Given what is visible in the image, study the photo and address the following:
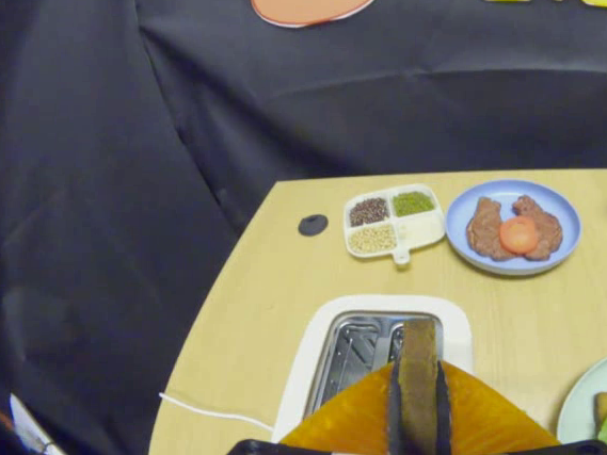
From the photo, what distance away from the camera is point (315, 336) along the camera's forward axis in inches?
9.41

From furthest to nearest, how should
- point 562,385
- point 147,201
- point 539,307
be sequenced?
point 147,201 > point 539,307 > point 562,385

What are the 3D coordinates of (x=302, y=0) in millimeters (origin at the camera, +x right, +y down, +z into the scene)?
(-53, -509, 547)

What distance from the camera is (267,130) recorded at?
2.492ft

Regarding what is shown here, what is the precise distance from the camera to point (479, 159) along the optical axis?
668 millimetres

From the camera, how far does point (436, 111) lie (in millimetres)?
631

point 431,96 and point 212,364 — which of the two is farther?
point 431,96

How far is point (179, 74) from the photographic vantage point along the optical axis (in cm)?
69.5

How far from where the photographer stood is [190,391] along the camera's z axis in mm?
388

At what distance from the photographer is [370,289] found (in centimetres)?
44.8

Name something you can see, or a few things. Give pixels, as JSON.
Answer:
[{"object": "brown bread slice", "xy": [418, 380]}, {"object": "white toaster", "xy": [383, 347]}]

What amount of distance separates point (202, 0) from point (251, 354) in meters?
0.774

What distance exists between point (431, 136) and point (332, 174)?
0.813ft

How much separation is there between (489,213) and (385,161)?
1.069ft

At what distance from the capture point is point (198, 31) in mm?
619

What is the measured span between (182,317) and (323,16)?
82.3cm

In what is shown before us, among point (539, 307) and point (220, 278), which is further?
point (220, 278)

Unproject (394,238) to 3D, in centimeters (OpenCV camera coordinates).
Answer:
(13.2, 1.8, 49.0)
